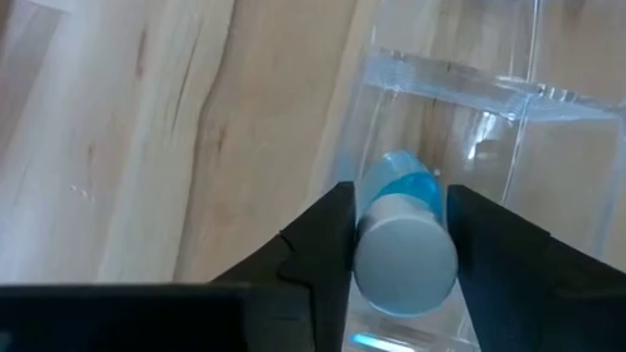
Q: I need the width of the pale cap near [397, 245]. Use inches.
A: 0.9 in.
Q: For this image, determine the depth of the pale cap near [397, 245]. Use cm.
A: 9.1 cm.
